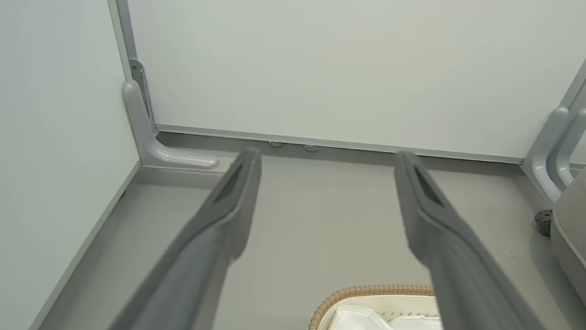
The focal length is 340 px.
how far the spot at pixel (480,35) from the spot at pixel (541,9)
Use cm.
12.5 cm
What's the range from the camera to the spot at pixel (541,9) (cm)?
60.2 cm
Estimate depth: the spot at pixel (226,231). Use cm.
8.4 cm
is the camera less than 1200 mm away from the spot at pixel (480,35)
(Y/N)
Y
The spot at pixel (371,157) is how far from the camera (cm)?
91.5 cm
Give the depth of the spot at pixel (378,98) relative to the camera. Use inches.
29.3 in
